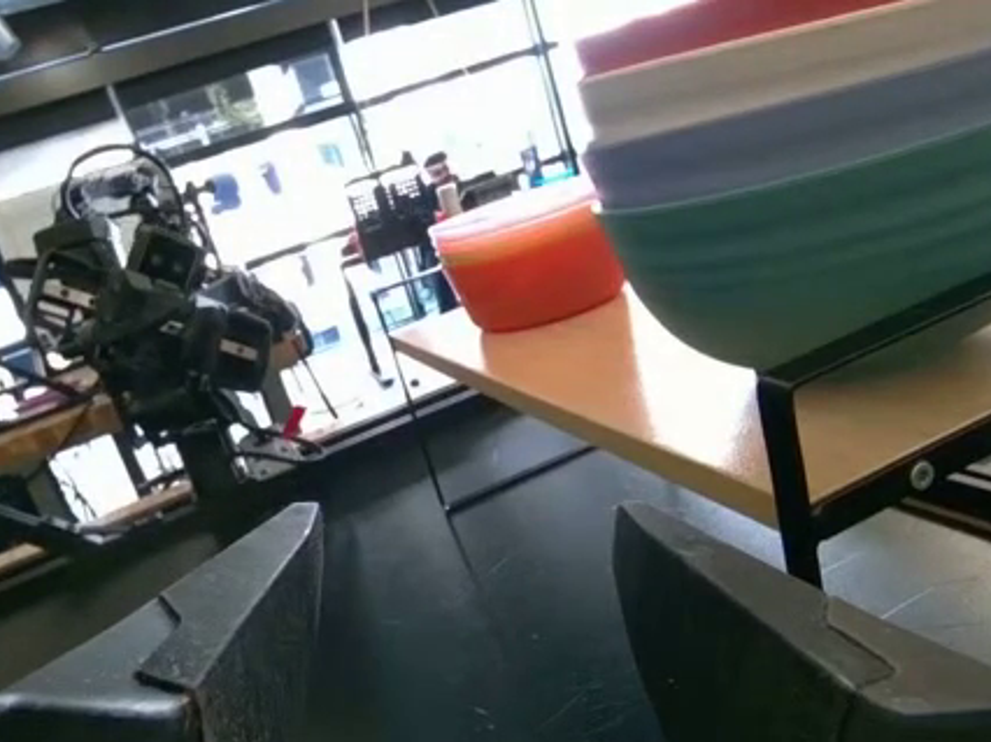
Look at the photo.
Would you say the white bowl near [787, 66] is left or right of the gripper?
Right
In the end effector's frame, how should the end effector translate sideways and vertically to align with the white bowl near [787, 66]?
Right: 8.2 centimeters, up: 7.3 centimeters
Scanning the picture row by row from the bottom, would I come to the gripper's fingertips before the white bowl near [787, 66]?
Yes
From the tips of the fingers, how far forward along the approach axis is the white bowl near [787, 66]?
11.3 centimeters
